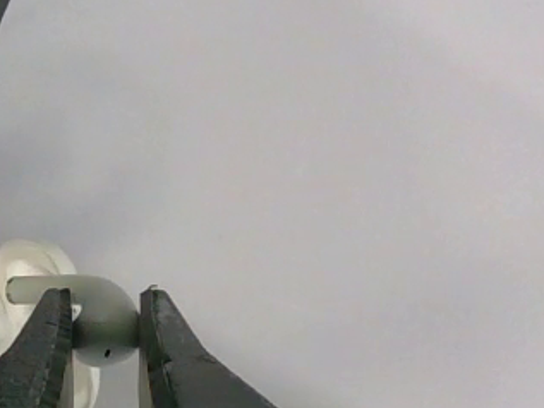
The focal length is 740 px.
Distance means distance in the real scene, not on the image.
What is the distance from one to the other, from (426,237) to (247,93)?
184mm

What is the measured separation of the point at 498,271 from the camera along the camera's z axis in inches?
22.64

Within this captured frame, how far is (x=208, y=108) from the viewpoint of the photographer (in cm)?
64.4

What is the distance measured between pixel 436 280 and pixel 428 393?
0.085 metres

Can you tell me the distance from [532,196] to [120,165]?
0.335 metres

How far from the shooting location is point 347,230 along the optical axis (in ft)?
1.986

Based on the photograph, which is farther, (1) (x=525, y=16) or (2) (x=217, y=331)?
(2) (x=217, y=331)

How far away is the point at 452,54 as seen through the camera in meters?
0.588

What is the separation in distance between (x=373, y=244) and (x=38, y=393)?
523mm

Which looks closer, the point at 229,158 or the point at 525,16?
the point at 525,16

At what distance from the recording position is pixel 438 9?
591 millimetres

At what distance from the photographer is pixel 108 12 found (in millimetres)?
676

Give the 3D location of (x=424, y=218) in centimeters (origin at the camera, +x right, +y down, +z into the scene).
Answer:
(10.9, 1.1, 59.0)

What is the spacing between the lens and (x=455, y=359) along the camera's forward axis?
1.902 feet

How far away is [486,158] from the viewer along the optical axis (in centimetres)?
57.9

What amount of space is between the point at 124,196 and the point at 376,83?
0.783 feet

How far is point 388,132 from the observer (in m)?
0.598

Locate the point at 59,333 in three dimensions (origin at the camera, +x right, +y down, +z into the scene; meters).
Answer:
(-0.033, 0.021, 0.112)

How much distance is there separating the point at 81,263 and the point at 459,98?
35.4 cm

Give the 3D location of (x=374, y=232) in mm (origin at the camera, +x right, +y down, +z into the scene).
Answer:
(75, 22, 599)

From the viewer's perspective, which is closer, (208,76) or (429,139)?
(429,139)
